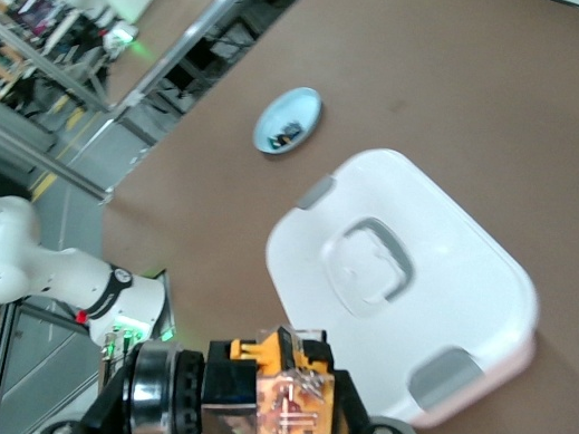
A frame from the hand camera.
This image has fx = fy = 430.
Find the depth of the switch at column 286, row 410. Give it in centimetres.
Around 13.1 centimetres.
